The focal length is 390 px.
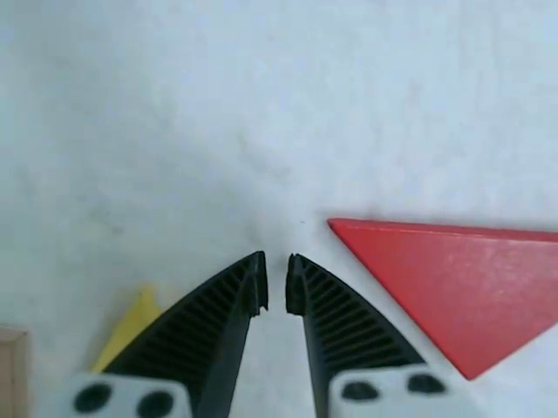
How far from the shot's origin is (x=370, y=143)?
0.378 ft

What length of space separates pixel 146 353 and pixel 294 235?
2.14 inches

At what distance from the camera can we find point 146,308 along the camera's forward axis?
0.434 ft

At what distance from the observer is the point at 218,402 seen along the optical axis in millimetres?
89

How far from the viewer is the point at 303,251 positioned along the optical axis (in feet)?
0.408

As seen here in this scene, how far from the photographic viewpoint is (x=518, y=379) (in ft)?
0.429

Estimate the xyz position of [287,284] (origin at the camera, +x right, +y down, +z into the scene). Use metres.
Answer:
(0.000, 0.022, 0.116)

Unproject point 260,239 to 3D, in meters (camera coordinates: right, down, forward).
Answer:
(-0.009, 0.009, 0.124)

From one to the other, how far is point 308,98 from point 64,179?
0.262 ft

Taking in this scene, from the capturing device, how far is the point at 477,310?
120mm

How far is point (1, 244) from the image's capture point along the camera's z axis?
13.1 cm

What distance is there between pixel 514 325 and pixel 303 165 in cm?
8.0

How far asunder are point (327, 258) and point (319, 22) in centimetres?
6.9

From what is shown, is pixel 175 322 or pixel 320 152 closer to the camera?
pixel 175 322

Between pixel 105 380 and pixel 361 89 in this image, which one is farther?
pixel 361 89

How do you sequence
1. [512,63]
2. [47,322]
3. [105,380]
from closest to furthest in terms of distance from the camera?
[105,380]
[512,63]
[47,322]

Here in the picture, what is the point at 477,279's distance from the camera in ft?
0.386

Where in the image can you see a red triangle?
(462, 292)
